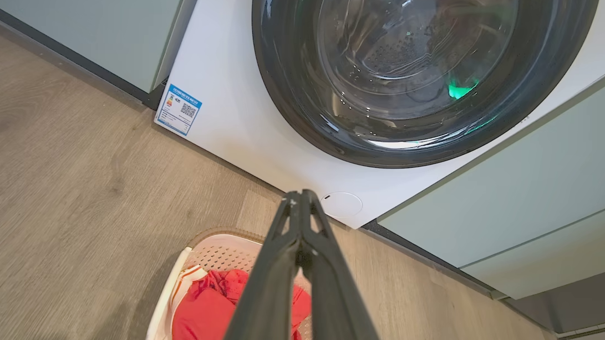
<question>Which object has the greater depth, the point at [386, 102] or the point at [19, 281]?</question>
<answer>The point at [386, 102]</answer>
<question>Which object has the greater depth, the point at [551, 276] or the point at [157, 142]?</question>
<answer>The point at [551, 276]</answer>
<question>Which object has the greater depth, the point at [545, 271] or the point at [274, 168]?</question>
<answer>The point at [545, 271]</answer>
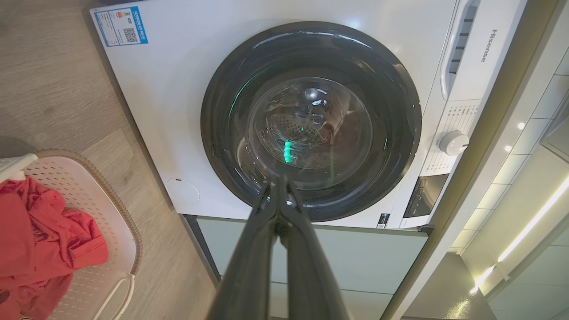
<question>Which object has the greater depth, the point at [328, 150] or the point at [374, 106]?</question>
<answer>The point at [328, 150]</answer>
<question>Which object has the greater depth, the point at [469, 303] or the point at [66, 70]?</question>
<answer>The point at [469, 303]</answer>
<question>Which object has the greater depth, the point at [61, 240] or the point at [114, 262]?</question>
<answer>The point at [114, 262]</answer>
